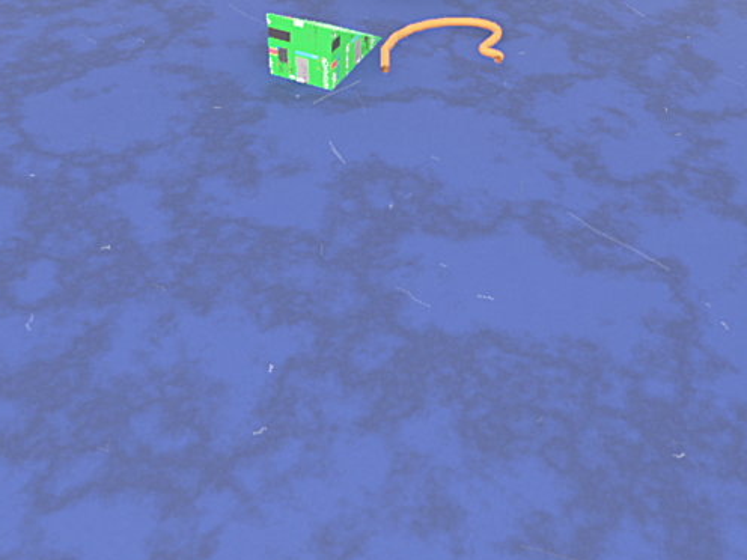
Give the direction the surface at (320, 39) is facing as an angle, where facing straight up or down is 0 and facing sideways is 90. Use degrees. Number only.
90
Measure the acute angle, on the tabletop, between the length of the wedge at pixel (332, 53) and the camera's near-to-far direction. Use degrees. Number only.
22
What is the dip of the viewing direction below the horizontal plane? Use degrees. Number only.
46
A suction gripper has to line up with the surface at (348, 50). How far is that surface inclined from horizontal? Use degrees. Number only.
90
